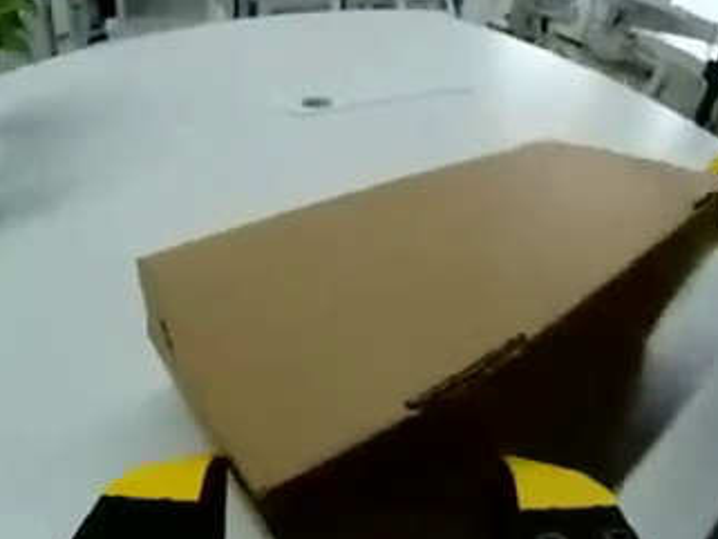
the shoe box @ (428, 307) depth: 133 mm
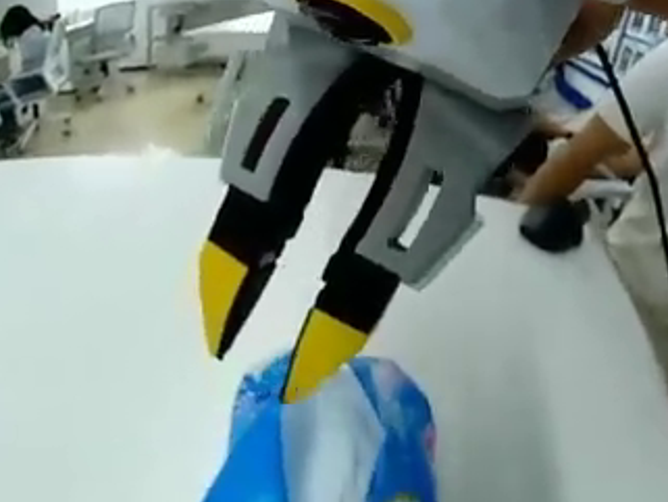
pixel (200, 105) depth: 3125 mm
